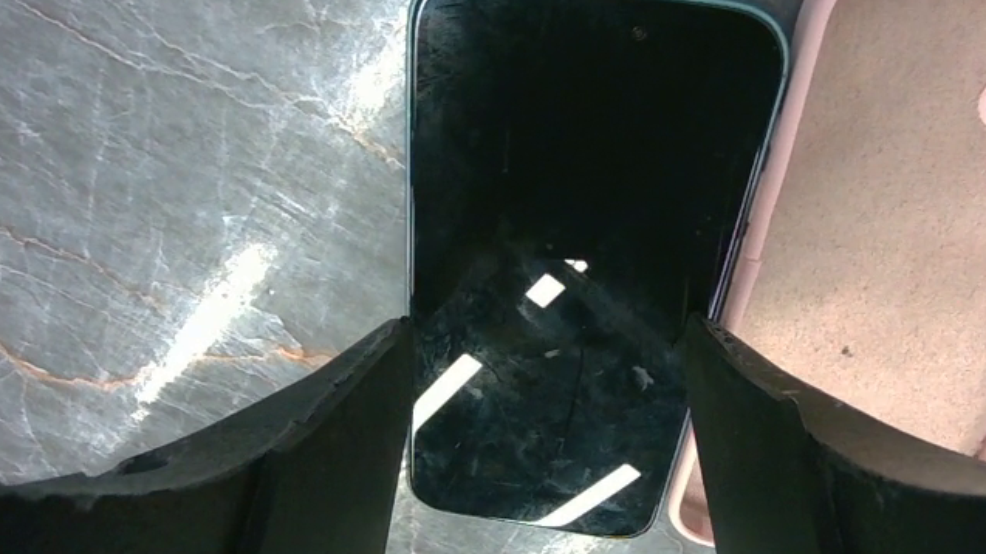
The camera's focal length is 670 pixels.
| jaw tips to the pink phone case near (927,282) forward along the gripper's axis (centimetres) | 0.9 |
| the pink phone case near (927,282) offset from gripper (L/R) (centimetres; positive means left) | -8.5 |
